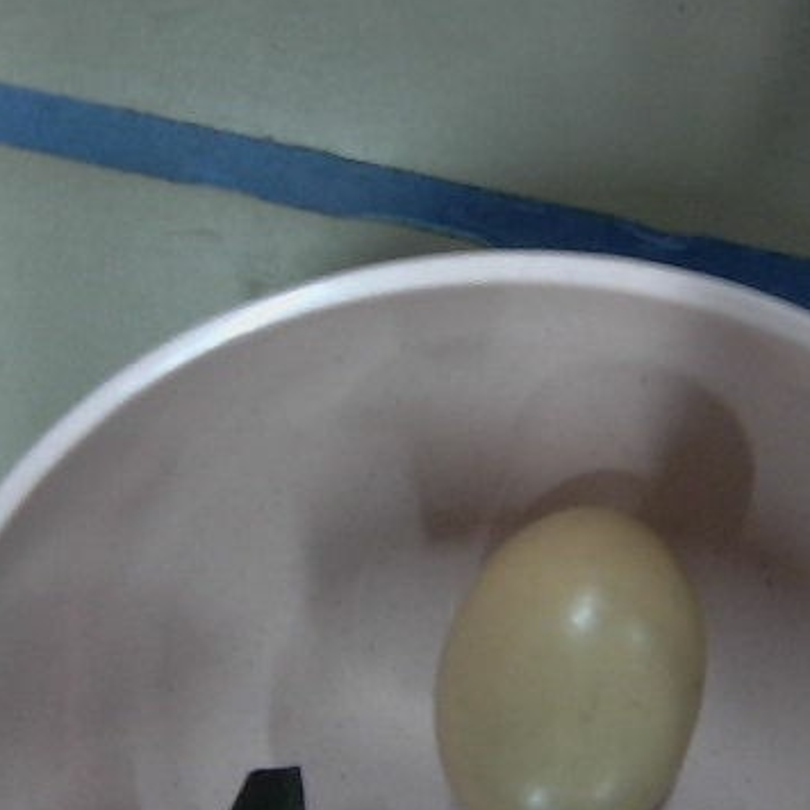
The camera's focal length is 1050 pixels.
[request] Robot, how far up or down in your own frame do you need to shift to line up with the egg?
[A] 0.9 inches up [B] 0.9 inches down
[reply] [A] 0.9 inches up
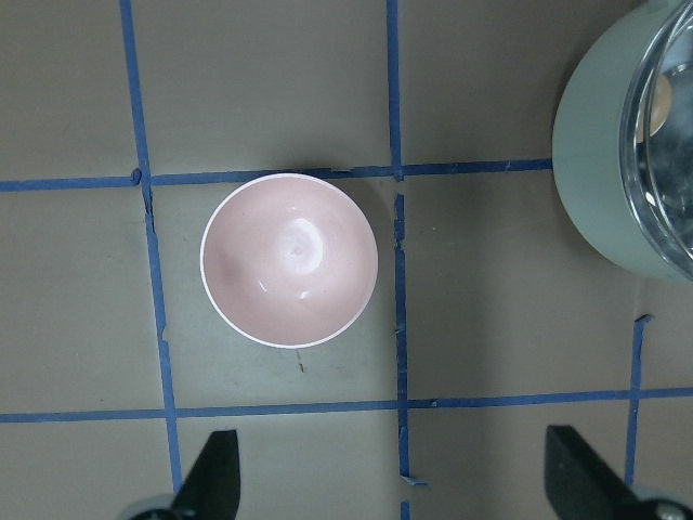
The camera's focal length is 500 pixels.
[request] Robot, how far up or down in your own frame do you need to shift to line up with the lid?
[A] 4.7 inches down [B] 4.7 inches up
[reply] [B] 4.7 inches up
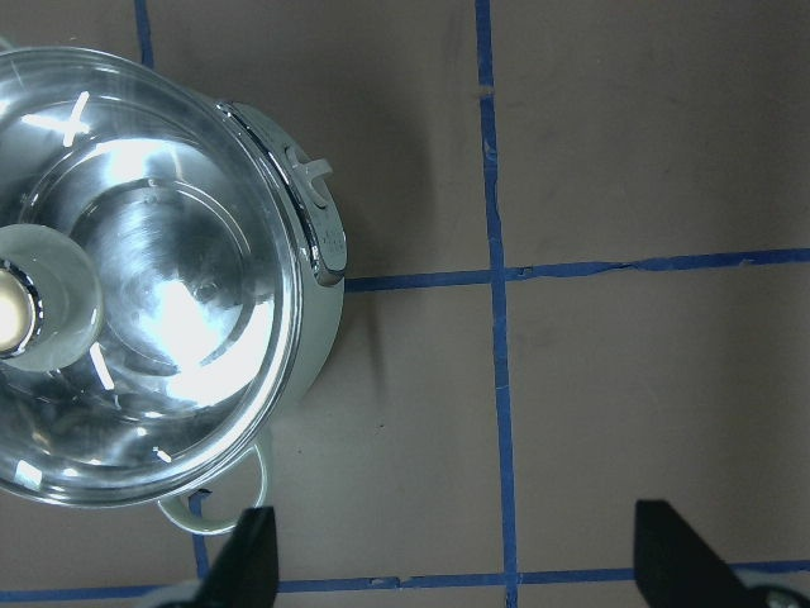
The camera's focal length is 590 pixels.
[request] Robot, how far up or down in your own frame do you need to shift to line up with the lid seen at column 119, row 161?
[A] 4.8 inches down [B] 4.8 inches up
[reply] [B] 4.8 inches up
